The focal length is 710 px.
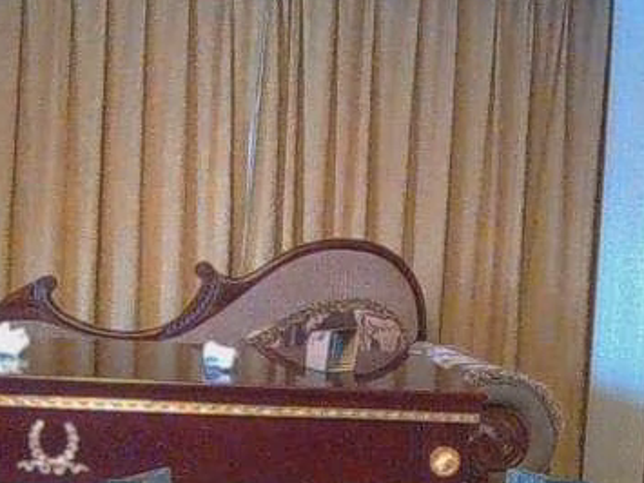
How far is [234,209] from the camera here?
3086 millimetres

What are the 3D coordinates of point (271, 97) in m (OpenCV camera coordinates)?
(-0.218, -0.611, 3.116)

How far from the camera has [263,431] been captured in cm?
95.0

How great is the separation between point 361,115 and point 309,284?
982 mm

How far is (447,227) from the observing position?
10.480 ft

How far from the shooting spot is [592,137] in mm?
3276

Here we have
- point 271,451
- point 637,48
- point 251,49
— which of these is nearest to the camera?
point 271,451

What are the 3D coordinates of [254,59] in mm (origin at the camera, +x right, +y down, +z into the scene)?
(-287, -770, 3117)

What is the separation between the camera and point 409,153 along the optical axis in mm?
3193

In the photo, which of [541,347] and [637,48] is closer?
[637,48]

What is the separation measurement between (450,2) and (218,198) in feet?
4.36

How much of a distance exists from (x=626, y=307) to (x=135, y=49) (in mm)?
2210

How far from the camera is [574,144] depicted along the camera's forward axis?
326.7 centimetres

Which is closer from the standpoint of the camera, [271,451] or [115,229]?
[271,451]

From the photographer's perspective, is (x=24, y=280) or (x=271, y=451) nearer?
(x=271, y=451)

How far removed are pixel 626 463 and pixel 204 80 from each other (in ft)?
7.33

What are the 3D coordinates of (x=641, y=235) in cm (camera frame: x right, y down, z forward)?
(110.9, -1.9, 250.0)

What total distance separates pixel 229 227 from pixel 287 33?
0.87 metres

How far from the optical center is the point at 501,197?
3.23 metres

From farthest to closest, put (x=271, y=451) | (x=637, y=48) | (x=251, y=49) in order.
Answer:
(x=251, y=49)
(x=637, y=48)
(x=271, y=451)

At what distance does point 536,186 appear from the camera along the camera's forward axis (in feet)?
10.65

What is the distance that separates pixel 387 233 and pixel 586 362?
109.5 centimetres

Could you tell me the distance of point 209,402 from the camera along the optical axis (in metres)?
0.94
